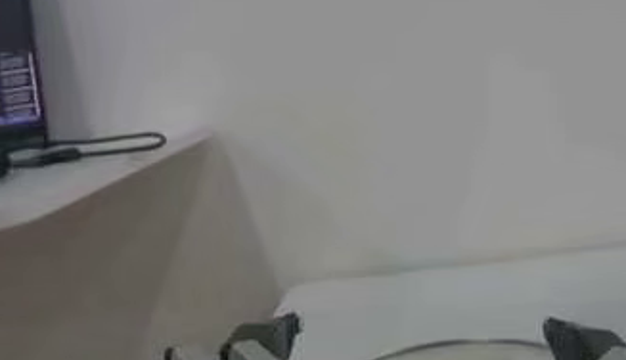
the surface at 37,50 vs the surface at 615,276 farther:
the surface at 37,50
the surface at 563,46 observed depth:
64.6 cm
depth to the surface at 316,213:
75.9 cm
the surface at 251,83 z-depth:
74.4 cm
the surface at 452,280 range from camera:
66.9 cm
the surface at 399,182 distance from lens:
72.5 cm
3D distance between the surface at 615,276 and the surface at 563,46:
24.7 cm
